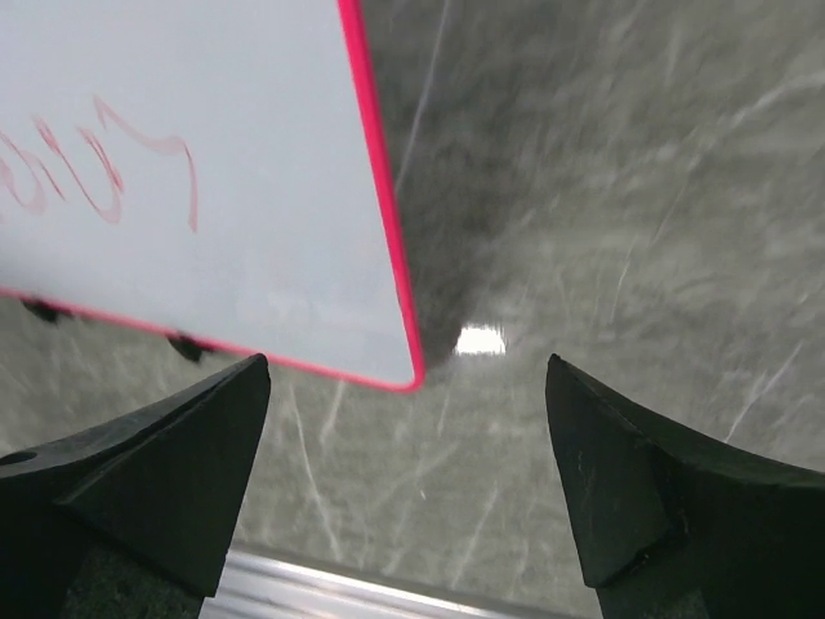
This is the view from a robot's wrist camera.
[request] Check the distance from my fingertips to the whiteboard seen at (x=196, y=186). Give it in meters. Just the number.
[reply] 0.147
